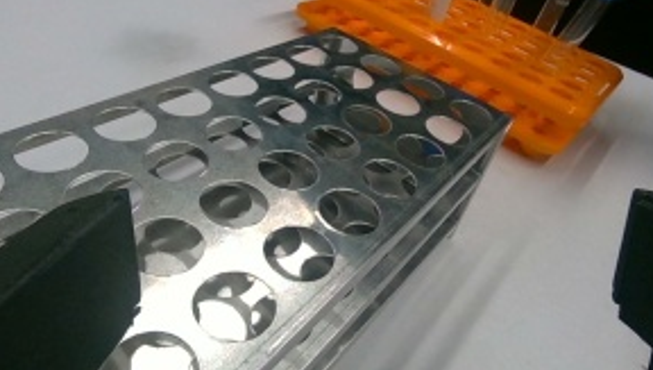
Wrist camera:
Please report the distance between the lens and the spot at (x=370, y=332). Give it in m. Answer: 0.203 meters.
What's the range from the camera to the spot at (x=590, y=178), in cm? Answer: 33.4 centimeters.
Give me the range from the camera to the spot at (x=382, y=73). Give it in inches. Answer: 8.7 inches.
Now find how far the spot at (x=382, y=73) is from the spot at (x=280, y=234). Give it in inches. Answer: 4.5 inches.
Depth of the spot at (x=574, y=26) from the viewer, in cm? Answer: 31.5 centimeters.
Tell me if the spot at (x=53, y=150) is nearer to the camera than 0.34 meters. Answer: Yes.
